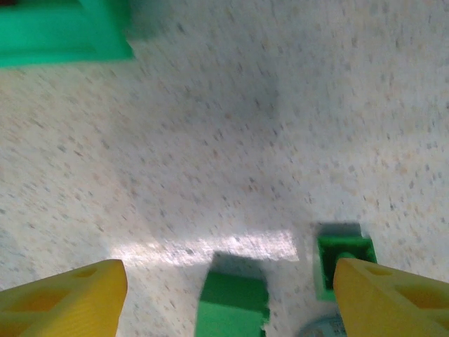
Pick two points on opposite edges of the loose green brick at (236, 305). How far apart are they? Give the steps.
Actual size ≈ 4.3 cm
Edge pixels: (198, 302), (269, 309)
Size in the image = √((269 - 198)² + (309 - 302)²) = 71 px
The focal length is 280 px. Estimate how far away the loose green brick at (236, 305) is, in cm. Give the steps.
Distance from the camera = focal length × actual size / size in the image = 280 × 4.3 / 71 = 17.0 cm
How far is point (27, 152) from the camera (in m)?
0.19
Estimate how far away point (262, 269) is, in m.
0.18
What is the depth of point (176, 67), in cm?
16.5
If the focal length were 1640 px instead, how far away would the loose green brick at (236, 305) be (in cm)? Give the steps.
Distance from the camera = focal length × actual size / size in the image = 1640 × 4.3 / 71 = 99.3 cm
